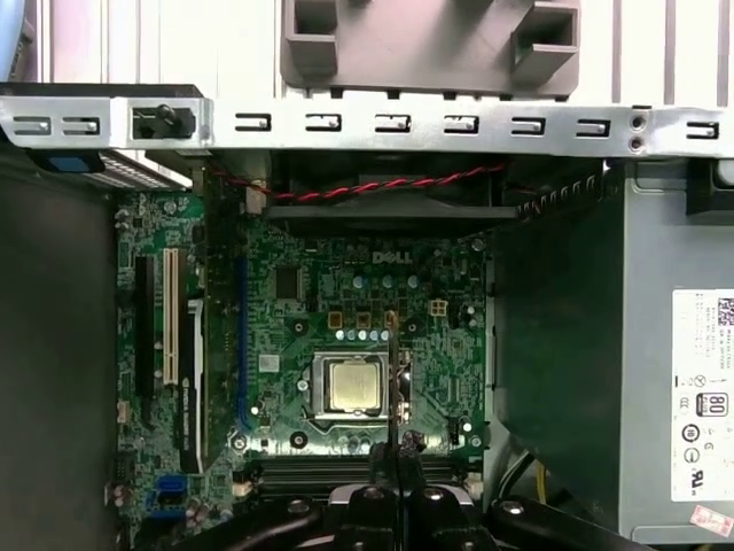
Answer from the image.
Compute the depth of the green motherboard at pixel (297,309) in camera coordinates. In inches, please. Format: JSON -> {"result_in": 11.9}
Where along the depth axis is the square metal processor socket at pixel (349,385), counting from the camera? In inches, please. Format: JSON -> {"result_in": 11.7}
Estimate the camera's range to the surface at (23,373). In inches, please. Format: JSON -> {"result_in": 8.0}
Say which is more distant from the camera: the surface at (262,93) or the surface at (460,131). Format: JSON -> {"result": "surface at (262,93)"}
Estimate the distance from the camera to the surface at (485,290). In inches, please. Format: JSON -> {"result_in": 12.0}
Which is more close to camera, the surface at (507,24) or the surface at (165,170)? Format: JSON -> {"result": "surface at (165,170)"}
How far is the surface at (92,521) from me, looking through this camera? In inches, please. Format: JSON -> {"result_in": 10.5}
